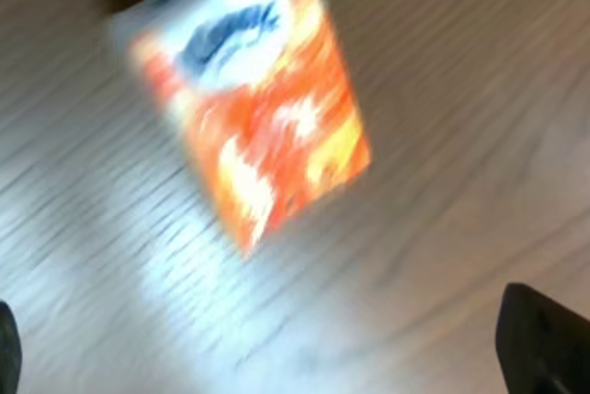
How far should the hand move laterally to line up with the packet at pixel x=228, y=45?
left 0.4 cm
What distance along the pointing axis separates the jaws from the packet at pixel x=228, y=45?
6.5 cm
What's the vertical misalignment between the gripper heading and the packet at pixel x=228, y=45, seen in the wrist cam?
up 3.4 cm
